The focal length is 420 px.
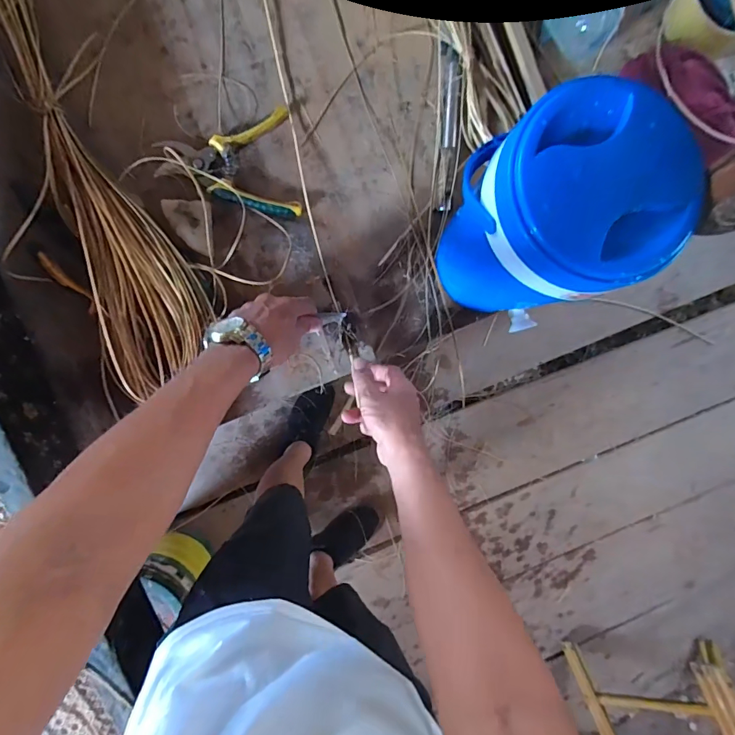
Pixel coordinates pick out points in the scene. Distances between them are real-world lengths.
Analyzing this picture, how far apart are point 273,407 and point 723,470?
143.5 centimetres

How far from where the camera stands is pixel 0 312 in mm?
480

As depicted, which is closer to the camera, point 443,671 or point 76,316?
point 443,671

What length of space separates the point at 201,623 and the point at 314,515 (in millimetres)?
792

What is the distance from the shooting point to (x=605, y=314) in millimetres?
1310

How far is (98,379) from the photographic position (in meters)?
0.535

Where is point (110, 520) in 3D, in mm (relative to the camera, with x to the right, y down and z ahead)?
(-162, 97, 262)

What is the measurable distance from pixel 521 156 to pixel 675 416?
1.361 meters

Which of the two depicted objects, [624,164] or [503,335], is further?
[503,335]

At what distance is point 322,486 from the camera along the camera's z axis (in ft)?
4.040

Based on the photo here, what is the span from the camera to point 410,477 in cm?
41.4

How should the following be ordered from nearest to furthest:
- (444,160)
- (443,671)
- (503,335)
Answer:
(443,671) < (444,160) < (503,335)

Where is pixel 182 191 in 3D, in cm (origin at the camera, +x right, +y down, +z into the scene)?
(-24.7, -23.6, 55.7)

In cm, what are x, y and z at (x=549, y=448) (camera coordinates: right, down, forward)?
(57.0, 25.5, 130.6)

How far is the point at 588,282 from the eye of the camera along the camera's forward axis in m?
0.346

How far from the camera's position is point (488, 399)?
1306mm

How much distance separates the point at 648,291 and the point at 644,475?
585mm

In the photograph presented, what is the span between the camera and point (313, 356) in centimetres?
57.0

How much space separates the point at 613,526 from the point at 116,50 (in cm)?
162.7

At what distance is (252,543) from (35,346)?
37.1cm

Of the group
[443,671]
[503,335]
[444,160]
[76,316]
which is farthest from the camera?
[503,335]

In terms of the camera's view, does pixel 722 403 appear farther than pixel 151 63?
Yes

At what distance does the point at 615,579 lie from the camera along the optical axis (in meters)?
1.295
